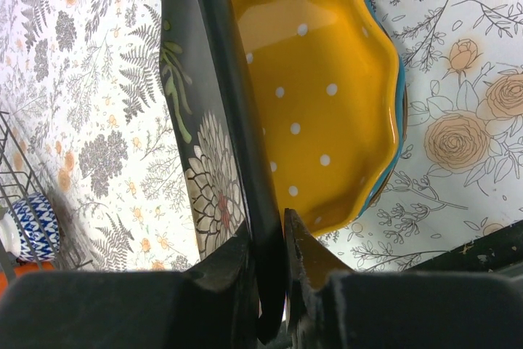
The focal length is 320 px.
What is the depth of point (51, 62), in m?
0.494
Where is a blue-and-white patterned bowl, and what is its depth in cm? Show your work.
Pixel: (22, 214)
Endpoints: (28, 196), (42, 260)
Size in the image = √((42 - 28)² + (260 - 196)²) = 66 px
Real size ≈ 10.3 cm
Depth = focal length · real size / size in the image = 320 · 10.3 / 66 = 49.9 cm
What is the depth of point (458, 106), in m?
0.210
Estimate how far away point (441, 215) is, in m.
0.223
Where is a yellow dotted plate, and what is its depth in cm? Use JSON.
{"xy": [322, 56], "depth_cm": 20.7}
